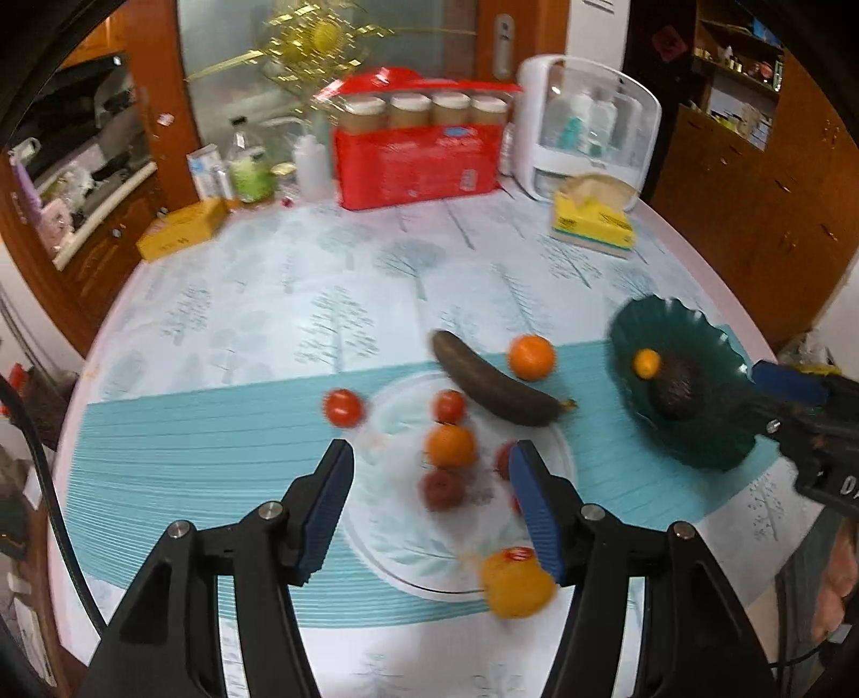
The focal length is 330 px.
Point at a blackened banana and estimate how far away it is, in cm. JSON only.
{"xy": [496, 387], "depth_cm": 27.2}
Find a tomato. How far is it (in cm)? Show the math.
Location: (343, 407)
Edge pixels: (322, 409), (366, 409)
Apparent size = 366 - 322 = 44 px
Real size: about 3.8 cm
Depth = focal length * real size / apparent size = 330 * 3.8 / 44 = 28.5 cm
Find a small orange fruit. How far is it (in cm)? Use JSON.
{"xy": [646, 364], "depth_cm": 28.8}
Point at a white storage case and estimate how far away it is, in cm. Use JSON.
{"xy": [588, 124], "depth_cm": 45.3}
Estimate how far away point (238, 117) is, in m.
0.397
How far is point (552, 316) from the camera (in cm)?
36.5
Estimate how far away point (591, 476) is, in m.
0.255
